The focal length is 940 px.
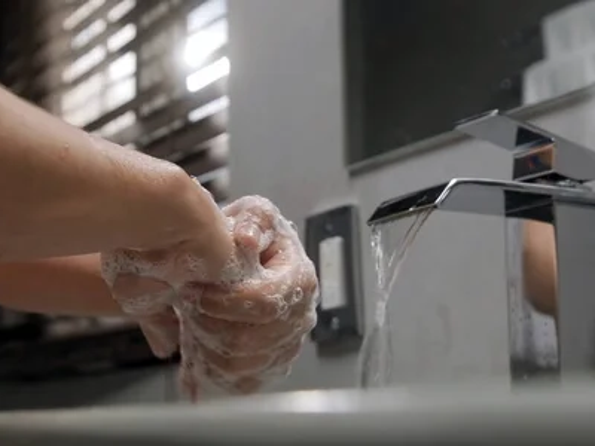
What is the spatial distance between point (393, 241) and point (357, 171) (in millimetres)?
194

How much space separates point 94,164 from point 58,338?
40.2 inches

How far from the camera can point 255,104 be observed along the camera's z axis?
1008mm

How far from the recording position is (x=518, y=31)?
81 centimetres

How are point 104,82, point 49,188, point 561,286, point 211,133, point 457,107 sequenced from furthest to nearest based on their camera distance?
1. point 104,82
2. point 211,133
3. point 457,107
4. point 561,286
5. point 49,188

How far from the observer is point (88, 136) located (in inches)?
18.8

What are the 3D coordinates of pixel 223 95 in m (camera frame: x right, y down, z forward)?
(-0.09, -0.15, 1.13)

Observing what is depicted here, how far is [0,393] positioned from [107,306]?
39.1 inches

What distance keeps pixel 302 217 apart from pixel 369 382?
19 cm

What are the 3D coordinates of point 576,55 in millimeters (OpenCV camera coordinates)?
(226, -136, 751)

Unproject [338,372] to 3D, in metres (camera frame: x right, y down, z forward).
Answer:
(0.04, 0.14, 0.86)

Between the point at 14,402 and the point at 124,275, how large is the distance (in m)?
1.06

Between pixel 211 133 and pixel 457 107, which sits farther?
pixel 211 133

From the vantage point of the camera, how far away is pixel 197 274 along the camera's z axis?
59 cm

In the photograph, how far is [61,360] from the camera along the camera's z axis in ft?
4.49

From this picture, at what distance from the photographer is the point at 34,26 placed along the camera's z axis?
1676 mm

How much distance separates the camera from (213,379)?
66 centimetres

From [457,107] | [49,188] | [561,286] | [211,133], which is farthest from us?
[211,133]

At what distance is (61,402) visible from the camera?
1.39m

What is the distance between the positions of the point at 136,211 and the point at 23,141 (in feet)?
0.31

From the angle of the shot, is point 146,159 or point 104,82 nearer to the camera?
point 146,159

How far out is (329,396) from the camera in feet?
0.73

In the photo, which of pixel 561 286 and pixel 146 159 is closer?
pixel 146 159
